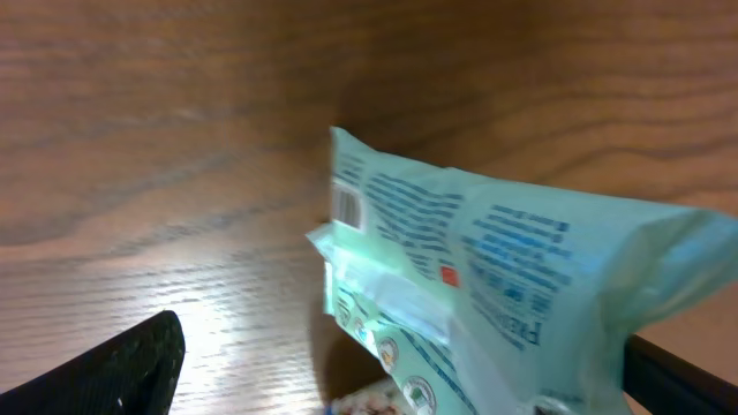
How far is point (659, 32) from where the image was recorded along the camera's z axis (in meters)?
0.168

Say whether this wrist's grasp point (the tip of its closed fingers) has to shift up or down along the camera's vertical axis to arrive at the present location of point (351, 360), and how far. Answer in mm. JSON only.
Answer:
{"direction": "down", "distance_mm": 41}

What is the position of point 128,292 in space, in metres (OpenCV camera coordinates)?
(-0.103, 0.038, 0.162)

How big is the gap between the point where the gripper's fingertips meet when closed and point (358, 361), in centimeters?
9.9

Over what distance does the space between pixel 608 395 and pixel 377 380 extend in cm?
13.4

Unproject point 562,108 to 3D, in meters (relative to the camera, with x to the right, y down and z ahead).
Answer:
(0.090, -0.044, 0.170)

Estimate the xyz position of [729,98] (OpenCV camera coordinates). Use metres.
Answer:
(0.177, -0.052, 0.180)

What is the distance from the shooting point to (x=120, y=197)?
153 millimetres

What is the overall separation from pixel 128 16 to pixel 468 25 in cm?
13.4

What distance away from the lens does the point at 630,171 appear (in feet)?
0.596

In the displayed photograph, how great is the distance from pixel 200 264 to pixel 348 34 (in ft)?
0.383

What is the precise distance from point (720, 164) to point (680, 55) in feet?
0.200

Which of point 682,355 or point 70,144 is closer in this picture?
point 70,144

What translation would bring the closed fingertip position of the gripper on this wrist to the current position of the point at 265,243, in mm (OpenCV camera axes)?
(-44, -18, 71)

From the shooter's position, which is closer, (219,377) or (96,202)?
(96,202)

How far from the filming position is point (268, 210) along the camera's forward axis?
16.3 centimetres

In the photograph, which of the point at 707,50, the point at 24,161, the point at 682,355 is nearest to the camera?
the point at 24,161

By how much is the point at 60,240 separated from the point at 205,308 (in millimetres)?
65

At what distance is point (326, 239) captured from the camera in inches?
6.52

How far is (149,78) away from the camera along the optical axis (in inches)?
5.72

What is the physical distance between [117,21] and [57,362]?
0.148 metres

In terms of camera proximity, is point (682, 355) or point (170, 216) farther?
point (682, 355)

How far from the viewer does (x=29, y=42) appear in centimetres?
13.7

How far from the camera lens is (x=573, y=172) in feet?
0.583

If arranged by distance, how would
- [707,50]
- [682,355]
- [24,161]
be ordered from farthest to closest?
[682,355] > [707,50] > [24,161]

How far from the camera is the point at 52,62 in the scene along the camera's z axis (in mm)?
140

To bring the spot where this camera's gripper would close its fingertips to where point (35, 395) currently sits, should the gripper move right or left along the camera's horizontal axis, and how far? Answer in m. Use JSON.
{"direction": "left", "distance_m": 0.049}
